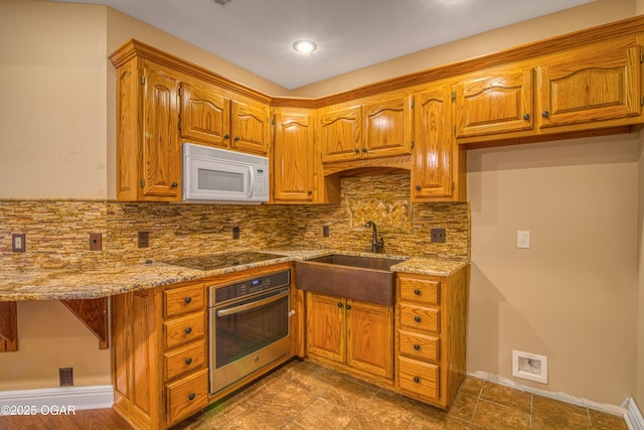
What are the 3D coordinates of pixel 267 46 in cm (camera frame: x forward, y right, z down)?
(261, -44, -135)

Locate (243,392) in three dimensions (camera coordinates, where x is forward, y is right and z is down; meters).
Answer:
(2.25, -0.55, 1.23)

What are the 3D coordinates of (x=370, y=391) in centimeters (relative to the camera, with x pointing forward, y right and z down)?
(229, 34, 124)

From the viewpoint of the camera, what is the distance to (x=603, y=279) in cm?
203

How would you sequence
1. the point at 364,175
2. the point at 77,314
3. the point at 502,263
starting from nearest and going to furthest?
the point at 77,314 < the point at 502,263 < the point at 364,175

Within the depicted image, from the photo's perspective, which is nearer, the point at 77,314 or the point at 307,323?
the point at 77,314

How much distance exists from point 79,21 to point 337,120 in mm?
1876

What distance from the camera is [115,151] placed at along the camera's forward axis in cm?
213

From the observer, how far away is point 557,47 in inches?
75.5

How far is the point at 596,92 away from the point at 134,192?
2749 millimetres

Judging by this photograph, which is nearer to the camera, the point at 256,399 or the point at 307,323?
the point at 256,399

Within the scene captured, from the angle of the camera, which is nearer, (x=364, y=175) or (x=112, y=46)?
(x=112, y=46)

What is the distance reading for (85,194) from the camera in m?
2.06

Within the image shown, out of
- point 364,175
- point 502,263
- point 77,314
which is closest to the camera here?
point 77,314

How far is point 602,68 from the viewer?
1.81m

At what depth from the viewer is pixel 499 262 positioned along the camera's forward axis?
2.35m

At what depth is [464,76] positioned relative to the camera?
222 cm

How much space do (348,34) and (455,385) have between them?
8.53ft

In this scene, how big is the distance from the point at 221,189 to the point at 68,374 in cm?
150

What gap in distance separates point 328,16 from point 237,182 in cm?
133

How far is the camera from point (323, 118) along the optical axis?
114 inches

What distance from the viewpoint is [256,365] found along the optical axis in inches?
91.2

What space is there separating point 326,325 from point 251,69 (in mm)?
2382
